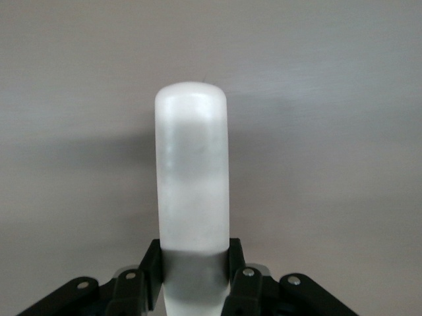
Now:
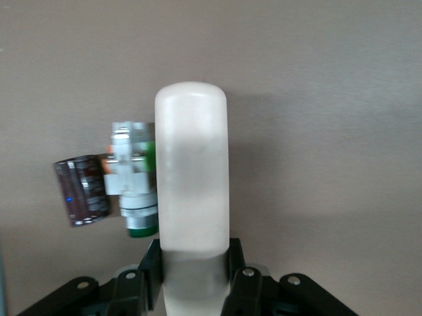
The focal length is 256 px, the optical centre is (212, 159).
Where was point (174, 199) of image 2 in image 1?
moved
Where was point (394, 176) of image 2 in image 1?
[88, 150]
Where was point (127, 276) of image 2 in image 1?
on the gripper
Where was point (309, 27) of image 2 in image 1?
[21, 33]
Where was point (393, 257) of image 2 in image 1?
[92, 210]
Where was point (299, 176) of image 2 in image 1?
[24, 148]
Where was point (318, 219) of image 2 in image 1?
[41, 181]
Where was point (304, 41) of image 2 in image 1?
[18, 43]
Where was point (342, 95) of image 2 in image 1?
[49, 88]
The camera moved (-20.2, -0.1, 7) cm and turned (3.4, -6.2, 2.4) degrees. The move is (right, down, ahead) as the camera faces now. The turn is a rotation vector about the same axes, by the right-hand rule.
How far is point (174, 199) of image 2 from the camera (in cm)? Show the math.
Same point in image 1: it moved, so can't triangulate
Depth by eye ≈ 12.7 cm
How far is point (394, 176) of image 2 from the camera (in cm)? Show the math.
Same point in image 1: (88, 150)
Lens distortion: small
Without the rotation = (88, 150) rotated by (-3.4, 6.2, -2.4) degrees = (121, 170)
Disparity in x = 121 − 394 = -273 px
Pixels from centre = 121 − 212 = -91 px
Depth = (focal length × move right − pixels from centre × move ahead) ÷ disparity = (256 × (-20.2) − (-91) × 7) ÷ (-273) = (-5171.2 − (-637)) ÷ (-273) = -4534.2 ÷ (-273) = 16.6 cm
